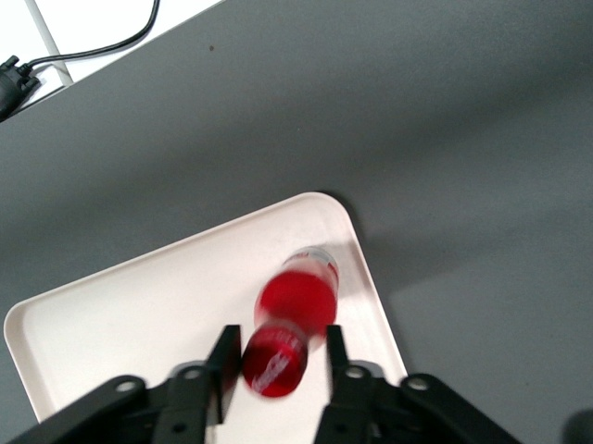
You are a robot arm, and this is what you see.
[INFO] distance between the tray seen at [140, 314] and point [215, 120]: 20.2 centimeters.
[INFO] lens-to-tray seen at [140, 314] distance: 35.1 centimeters.
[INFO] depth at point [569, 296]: 29.7 centimeters.
